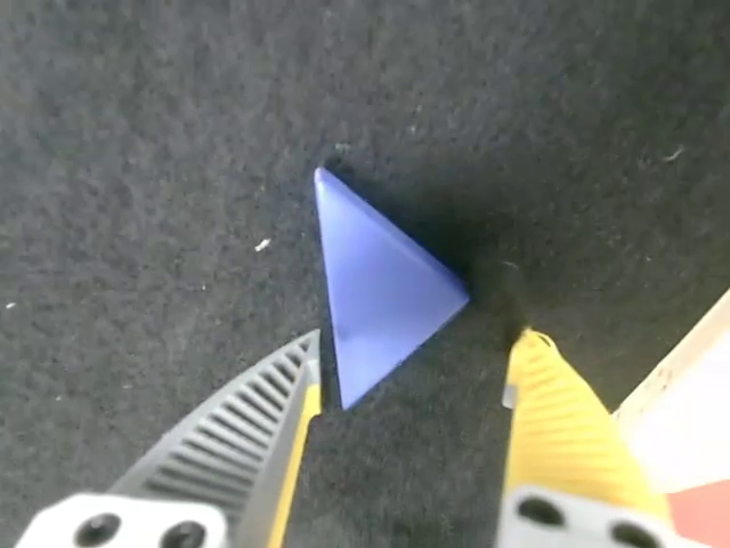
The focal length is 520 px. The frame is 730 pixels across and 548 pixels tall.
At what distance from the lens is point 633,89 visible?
0.11 meters

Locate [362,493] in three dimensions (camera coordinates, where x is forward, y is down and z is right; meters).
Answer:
(0.167, 0.073, 0.003)

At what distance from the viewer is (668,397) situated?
143 mm

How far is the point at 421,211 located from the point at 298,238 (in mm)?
29

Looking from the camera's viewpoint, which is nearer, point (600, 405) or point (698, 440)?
point (600, 405)

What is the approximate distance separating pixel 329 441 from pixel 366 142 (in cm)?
9.1

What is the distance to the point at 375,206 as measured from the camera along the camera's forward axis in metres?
0.12

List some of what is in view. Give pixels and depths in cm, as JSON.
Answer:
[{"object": "tray", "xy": [684, 378], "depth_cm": 14.1}, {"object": "blue triangle", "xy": [382, 291], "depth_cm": 12.5}]

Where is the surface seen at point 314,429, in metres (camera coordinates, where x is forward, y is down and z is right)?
(0.153, 0.048, -0.011)

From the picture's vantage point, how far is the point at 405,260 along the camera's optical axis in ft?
0.40

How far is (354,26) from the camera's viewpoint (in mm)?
99

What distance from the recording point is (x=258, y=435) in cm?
9.3

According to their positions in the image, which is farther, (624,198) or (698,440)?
(698,440)

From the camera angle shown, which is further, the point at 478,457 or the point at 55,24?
the point at 478,457

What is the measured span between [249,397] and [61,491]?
0.11m

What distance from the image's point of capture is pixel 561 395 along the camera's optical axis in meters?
0.10

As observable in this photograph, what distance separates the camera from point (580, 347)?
5.48 inches

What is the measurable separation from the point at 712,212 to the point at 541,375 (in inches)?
2.18
